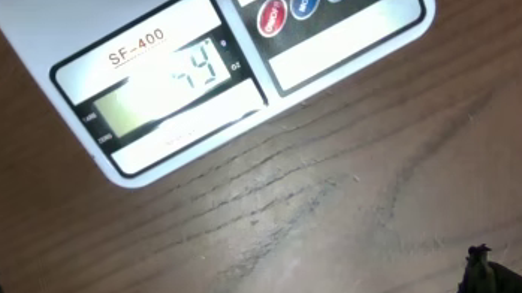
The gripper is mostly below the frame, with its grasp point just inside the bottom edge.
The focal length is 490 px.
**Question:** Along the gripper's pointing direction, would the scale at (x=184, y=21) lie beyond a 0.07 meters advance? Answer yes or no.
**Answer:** yes

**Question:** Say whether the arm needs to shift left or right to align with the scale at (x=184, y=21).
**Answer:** left

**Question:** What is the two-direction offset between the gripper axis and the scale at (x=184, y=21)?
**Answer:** 0.017 meters left and 0.025 meters up

